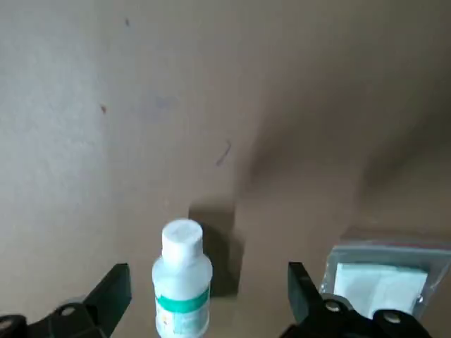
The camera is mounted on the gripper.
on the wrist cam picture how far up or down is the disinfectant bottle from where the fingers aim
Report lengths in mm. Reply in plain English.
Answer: I'd say 23 mm down.
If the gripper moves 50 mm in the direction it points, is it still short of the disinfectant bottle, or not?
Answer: No.
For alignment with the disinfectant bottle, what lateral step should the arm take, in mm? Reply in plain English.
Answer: From here, 23 mm left.
